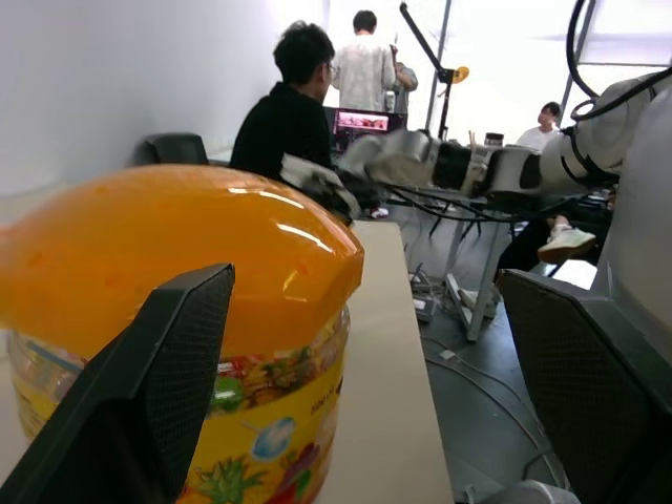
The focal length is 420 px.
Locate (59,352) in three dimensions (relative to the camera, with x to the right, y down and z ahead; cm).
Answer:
(-8.4, 3.0, 12.4)

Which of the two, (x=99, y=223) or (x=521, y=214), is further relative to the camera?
(x=521, y=214)

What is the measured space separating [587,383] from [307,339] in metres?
0.090

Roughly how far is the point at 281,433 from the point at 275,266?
0.065 meters

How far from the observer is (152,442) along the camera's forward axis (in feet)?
0.201

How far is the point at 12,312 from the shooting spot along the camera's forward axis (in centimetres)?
12.0

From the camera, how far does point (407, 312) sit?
1.764ft

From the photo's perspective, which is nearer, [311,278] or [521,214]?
[311,278]

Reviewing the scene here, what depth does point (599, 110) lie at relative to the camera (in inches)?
13.94

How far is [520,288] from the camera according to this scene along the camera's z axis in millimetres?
92

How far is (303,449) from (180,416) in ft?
0.367

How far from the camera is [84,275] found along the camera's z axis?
115 mm

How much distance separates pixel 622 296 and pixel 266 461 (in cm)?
29.9

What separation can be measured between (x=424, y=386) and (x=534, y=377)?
0.340 meters

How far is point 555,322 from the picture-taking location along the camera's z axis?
78 millimetres

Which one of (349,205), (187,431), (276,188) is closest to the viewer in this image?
(187,431)

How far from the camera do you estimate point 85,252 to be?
4.72 inches

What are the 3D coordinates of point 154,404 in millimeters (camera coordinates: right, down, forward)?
(-27, 23, 61)

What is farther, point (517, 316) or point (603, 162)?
point (603, 162)

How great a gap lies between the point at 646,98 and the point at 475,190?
6.73 inches

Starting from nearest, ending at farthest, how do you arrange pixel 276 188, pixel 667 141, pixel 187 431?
pixel 187 431 < pixel 276 188 < pixel 667 141

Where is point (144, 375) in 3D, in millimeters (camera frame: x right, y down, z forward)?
(-28, 17, 59)

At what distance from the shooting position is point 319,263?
14.4cm
